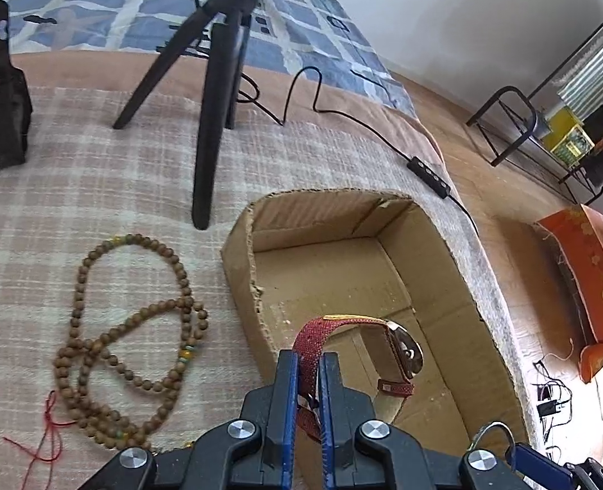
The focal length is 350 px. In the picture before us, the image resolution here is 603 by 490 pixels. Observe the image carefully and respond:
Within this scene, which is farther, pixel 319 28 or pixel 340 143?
pixel 319 28

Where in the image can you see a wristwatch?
[380,349]

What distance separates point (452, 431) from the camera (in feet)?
0.802

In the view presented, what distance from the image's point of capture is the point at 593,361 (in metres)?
1.011

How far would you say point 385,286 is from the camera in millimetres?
298

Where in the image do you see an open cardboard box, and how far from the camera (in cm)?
(243, 268), 19.4 cm

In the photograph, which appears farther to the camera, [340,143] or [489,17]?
[489,17]

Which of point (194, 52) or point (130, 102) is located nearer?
point (130, 102)

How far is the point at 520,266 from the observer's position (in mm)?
1158

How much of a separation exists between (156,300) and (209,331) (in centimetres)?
4.2

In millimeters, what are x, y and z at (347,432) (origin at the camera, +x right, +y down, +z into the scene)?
(11, 45, 74)

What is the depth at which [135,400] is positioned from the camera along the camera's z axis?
17.3cm

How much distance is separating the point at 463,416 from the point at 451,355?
5.8 centimetres

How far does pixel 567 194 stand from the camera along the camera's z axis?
7.520ft

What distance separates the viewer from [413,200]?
0.286 meters

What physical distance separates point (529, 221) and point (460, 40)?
1007 millimetres

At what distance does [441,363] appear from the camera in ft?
0.904

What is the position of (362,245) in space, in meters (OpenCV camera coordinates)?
(0.055, 0.000, 0.313)

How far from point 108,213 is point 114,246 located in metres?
0.031

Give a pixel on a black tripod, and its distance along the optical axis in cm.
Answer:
(220,77), 20.5 cm

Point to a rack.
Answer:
[521,142]
